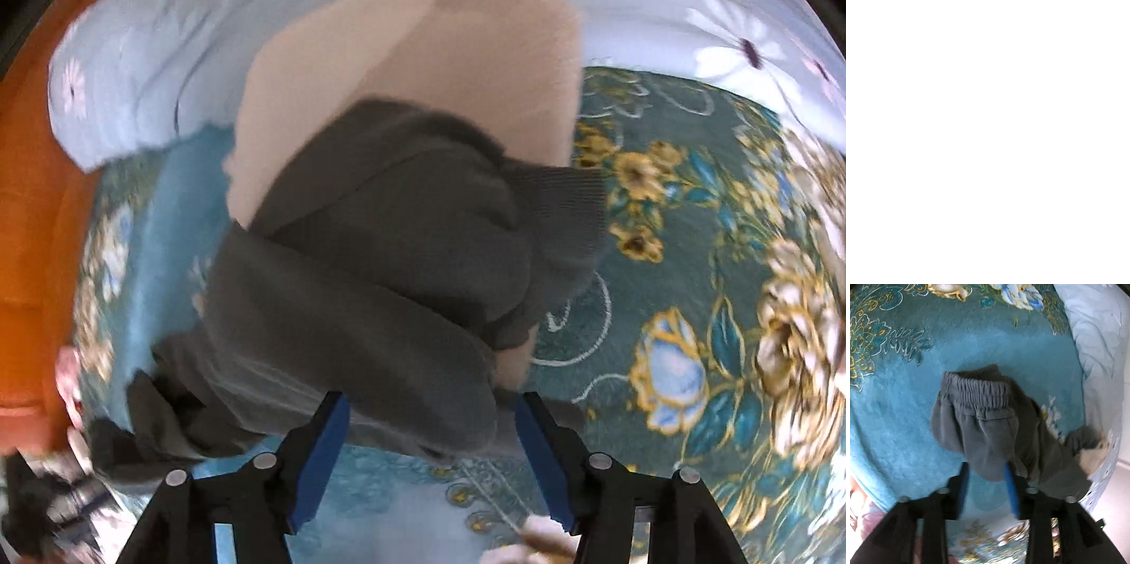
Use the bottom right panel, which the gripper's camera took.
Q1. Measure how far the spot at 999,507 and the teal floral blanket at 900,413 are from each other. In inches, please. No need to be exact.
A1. Estimated: 13 inches.

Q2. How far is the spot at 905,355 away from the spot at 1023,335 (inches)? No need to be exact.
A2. Straight line: 10 inches.

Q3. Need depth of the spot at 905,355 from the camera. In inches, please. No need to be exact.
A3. Estimated at 7 inches.

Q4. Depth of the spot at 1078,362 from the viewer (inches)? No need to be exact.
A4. Approximately 15 inches.

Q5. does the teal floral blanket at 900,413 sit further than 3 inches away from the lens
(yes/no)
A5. yes

